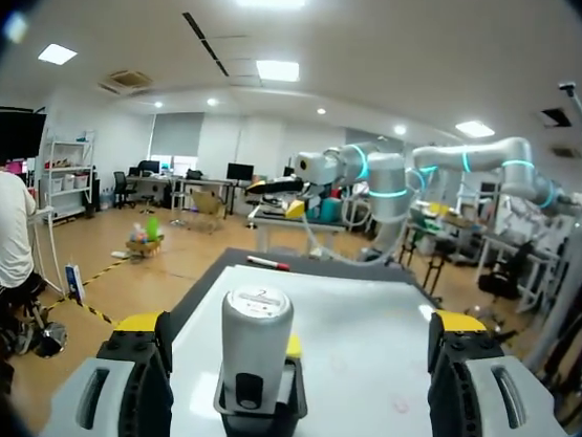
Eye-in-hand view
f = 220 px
### How much greater is the camera distance to point x=210, y=104 than to point x=385, y=156?
3.83 m

### How far into the scene is point x=333, y=366, counting from the camera?
0.30 m

### Any idea how far point x=270, y=190 is from point x=361, y=62?
2.69 m

### Tell me which of point x=132, y=113 and point x=270, y=190 is more distant from the lens.
Point x=132, y=113

### Give me the depth of point x=299, y=119.
4.85 m

